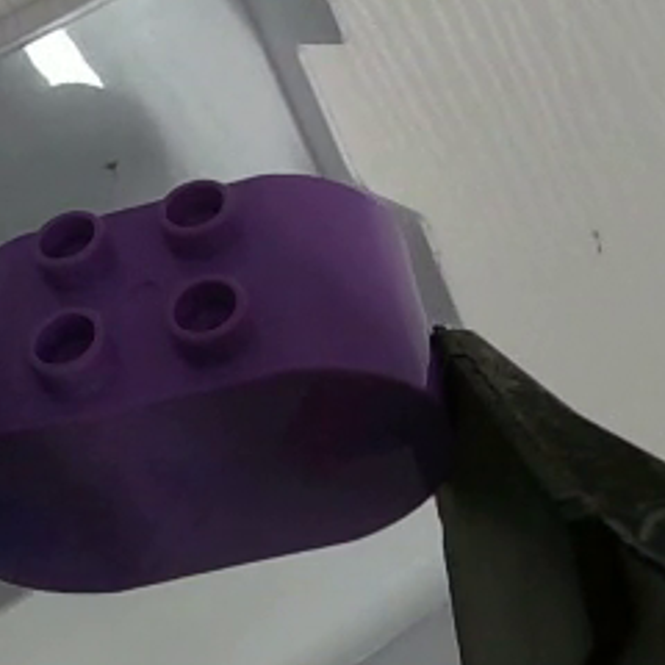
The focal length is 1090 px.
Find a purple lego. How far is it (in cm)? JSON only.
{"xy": [203, 392], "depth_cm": 11.4}
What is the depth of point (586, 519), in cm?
8.2
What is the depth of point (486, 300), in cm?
23.7
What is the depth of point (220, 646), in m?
0.229
